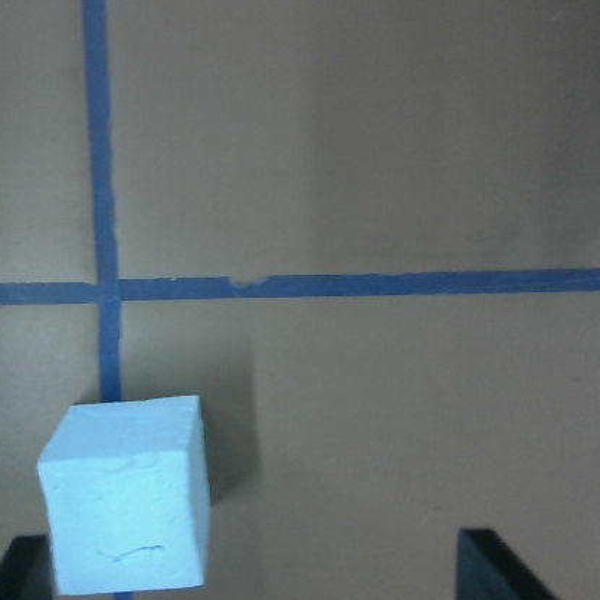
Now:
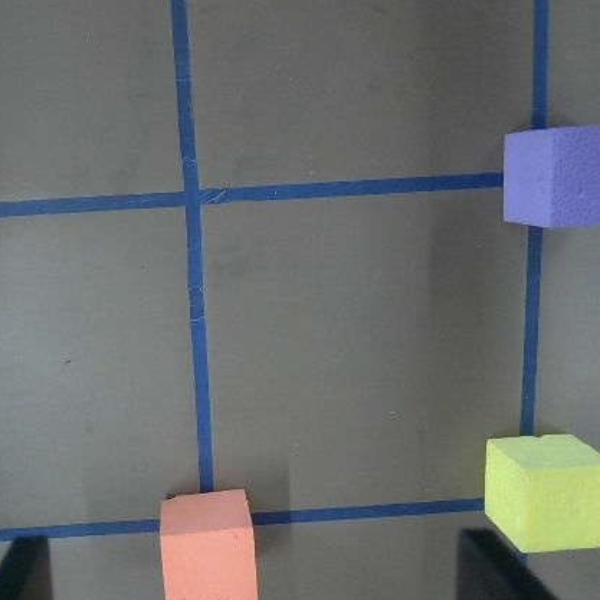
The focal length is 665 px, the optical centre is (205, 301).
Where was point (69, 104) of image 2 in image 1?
[504, 125]
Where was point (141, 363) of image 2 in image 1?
[550, 516]
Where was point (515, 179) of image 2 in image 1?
out of view
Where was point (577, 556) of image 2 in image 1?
out of view
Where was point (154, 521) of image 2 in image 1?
out of view
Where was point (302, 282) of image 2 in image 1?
out of view
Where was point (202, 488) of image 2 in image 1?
out of view
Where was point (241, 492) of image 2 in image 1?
out of view
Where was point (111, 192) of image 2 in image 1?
[548, 264]
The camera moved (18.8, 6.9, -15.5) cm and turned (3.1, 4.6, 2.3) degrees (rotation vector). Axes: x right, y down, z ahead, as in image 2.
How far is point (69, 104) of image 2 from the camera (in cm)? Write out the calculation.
In image 1: (504, 125)
Lens distortion: small
Without the rotation = (504, 125) rotated by (-3.1, -4.6, -2.3) degrees = (432, 158)
Parallax in x = 432 - 69 = 363 px
Pixels from centre = 432 - 205 = 227 px
Depth = (focal length × move right - pixels from centre × move ahead) / parallax = (665 × 18.8 - 227 × (-15.5)) / 363 = (12502 - (-3518.5)) / 363 = 16020.5 / 363 = 44.1 cm
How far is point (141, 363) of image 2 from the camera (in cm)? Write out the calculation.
In image 1: (550, 516)
Lens distortion: small
Without the rotation = (550, 516) rotated by (-3.1, -4.6, -2.3) degrees = (499, 535)
Parallax in x = 499 - 141 = 358 px
Pixels from centre = 499 - 205 = 294 px
Depth = (focal length × move right - pixels from centre × move ahead) / parallax = (665 × 18.8 - 294 × (-15.5)) / 358 = (12502 - (-4557)) / 358 = 17059 / 358 = 47.7 cm
